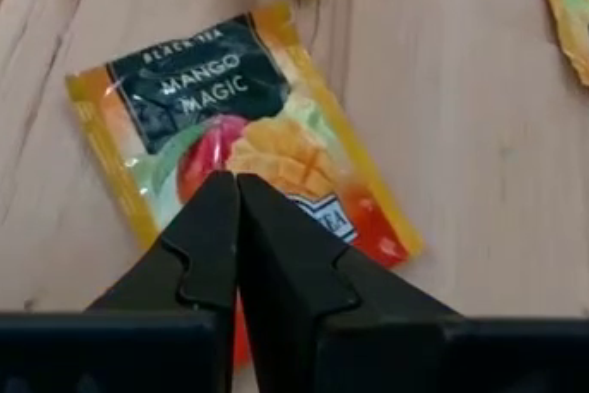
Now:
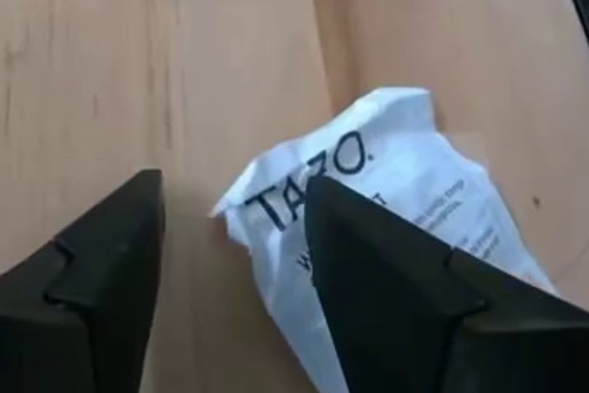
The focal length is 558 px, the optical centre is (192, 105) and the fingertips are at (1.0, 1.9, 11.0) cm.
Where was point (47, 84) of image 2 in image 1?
[524, 175]
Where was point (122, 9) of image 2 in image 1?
[566, 130]
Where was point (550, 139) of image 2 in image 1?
out of view
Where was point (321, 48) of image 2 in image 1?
out of view
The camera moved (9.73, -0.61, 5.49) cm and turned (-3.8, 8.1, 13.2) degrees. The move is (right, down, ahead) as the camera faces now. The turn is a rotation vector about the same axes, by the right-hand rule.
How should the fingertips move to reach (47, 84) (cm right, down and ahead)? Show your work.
Same point in image 1: (524, 175)
Lens distortion: small
With the camera's turn undone = (524, 175) rotated by (3.8, -8.1, -13.2) degrees = (427, 71)
Disparity in x = 427 - 47 = 380 px
Pixels from centre = 427 - 192 = 235 px
Depth = (focal length · move right - pixels from centre · move ahead) / disparity = (558 · 9.73 - 235 · 5.49) / 380 = (5429.34 - 1290.15) / 380 = 4139.19 / 380 = 10.9 cm
Right of the camera = (x - centre x) · depth / focal length = (47 - 192) · 10.9 / 558 = -2.8 cm
Down from the camera = (y - centre y) · depth / focal length = (84 - 105) · 10.9 / 558 = -0.4 cm
Offset = (right, down, depth) - fingertips = (-2.8, -0.4, 10.9) - (1.0, 1.9, 11.0) = (-3.8, -2.3, -0.1) cm
Would the fingertips close on that exact spot? no
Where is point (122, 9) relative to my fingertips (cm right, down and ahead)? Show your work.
Same point in image 1: (566, 130)
Lens distortion: small
With the camera's turn undone = (566, 130) rotated by (3.8, -8.1, -13.2) degrees = (455, 22)
Disparity in x = 455 - 122 = 333 px
Pixels from centre = 455 - 192 = 263 px
Depth = (focal length · move right - pixels from centre · move ahead) / disparity = (558 · 9.73 - 263 · 5.49) / 333 = (5429.34 - 1443.87) / 333 = 3985.47 / 333 = 12.0 cm
Right of the camera = (x - centre x) · depth / focal length = (122 - 192) · 12.0 / 558 = -1.5 cm
Down from the camera = (y - centre y) · depth / focal length = (9 - 105) · 12.0 / 558 = -2.1 cm
Offset = (right, down, depth) - fingertips = (-1.5, -2.1, 12.0) - (1.0, 1.9, 11.0) = (-2.5, -4.0, 1.0) cm
Would the fingertips close on that exact spot? no
